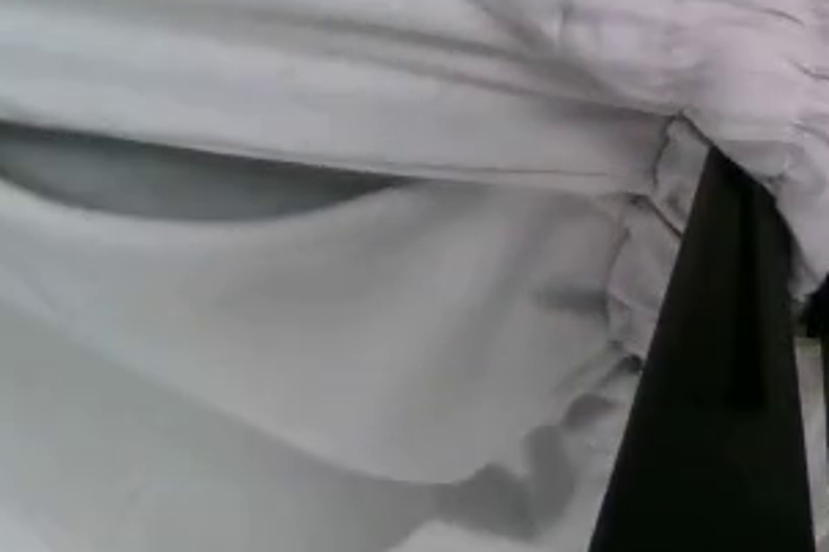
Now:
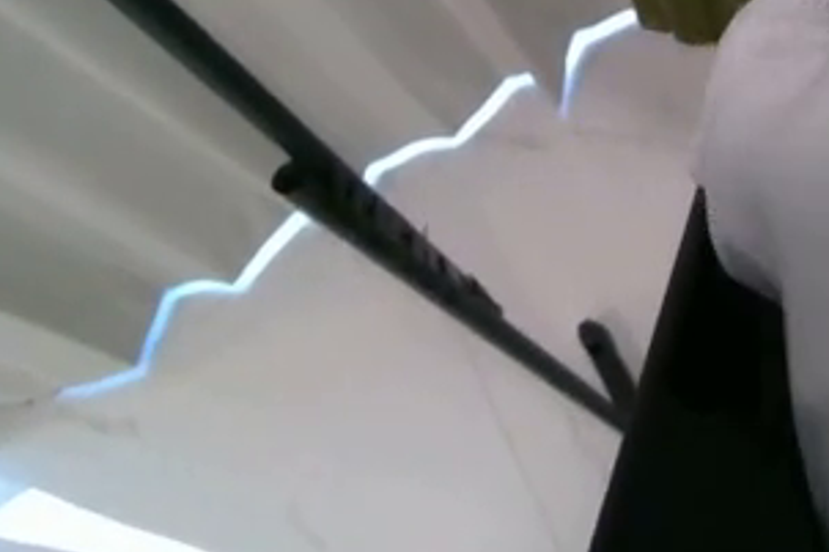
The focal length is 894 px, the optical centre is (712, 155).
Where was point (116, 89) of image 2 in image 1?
out of view
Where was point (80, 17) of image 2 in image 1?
out of view
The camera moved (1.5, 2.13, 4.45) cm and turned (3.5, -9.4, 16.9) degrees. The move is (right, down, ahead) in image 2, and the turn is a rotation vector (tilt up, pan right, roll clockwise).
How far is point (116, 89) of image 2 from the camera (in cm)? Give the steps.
Same point in image 1: out of view, so can't triangulate
Estimated depth ≈ 112.5 cm
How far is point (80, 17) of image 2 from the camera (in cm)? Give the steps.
Same point in image 1: out of view, so can't triangulate
Estimated depth ≈ 104.4 cm
